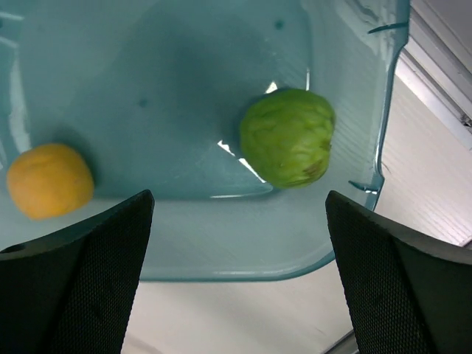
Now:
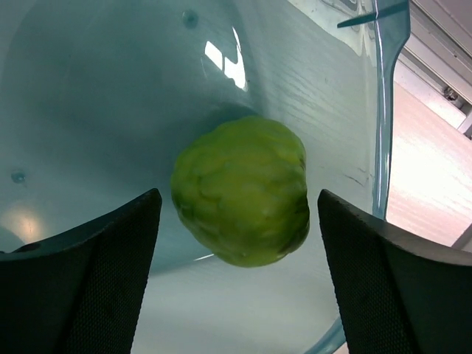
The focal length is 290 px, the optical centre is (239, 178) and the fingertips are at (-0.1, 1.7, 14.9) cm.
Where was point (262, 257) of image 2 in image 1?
[293, 170]
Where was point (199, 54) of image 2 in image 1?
[279, 48]
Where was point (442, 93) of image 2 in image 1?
[460, 119]
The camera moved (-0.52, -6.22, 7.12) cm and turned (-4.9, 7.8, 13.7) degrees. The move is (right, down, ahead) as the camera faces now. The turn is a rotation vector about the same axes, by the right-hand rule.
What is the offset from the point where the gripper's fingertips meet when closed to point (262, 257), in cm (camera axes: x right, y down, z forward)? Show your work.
Same point in image 1: (293, 170)
Lens distortion: small
With the camera's turn undone = (293, 170) rotated by (4.9, -7.8, -13.7) degrees = (247, 138)
Disparity in y = 138 - 257 = -119 px
Pixels from centre = 138 - 178 = -40 px
Depth = (focal length * move down - pixels from centre * move ahead) / disparity = (290 * (-6.22) - (-40) * 7.12) / (-119) = (-1803.8 - (-284.8)) / (-119) = -1519 / (-119) = 12.8 cm
Right of the camera = (x - centre x) * depth / focal length = (262 - 239) * 12.8 / 290 = 1.0 cm
Down from the camera = (y - centre y) * depth / focal length = (257 - 178) * 12.8 / 290 = 3.5 cm
From the fingertips = (right, down, depth) - fingertips = (1.0, 3.5, 12.8) - (-0.1, 1.7, 14.9) = (1.1, 1.8, -2.1) cm
Between the fingers? maybe
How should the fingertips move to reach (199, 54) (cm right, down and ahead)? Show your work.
Same point in image 1: (279, 48)
Lens distortion: small
With the camera's turn undone = (279, 48) rotated by (4.9, -7.8, -13.7) degrees = (204, 16)
Disparity in y = 16 - 54 = -38 px
Pixels from centre = 16 - 178 = -162 px
Depth = (focal length * move down - pixels from centre * move ahead) / disparity = (290 * (-6.22) - (-162) * 7.12) / (-38) = (-1803.8 - (-1153.44)) / (-38) = -650.36 / (-38) = 17.1 cm
Right of the camera = (x - centre x) * depth / focal length = (199 - 239) * 17.1 / 290 = -2.4 cm
Down from the camera = (y - centre y) * depth / focal length = (54 - 178) * 17.1 / 290 = -7.3 cm
From the fingertips = (right, down, depth) - fingertips = (-2.4, -7.3, 17.1) - (-0.1, 1.7, 14.9) = (-2.3, -9.0, 2.2) cm
Between the fingers? no
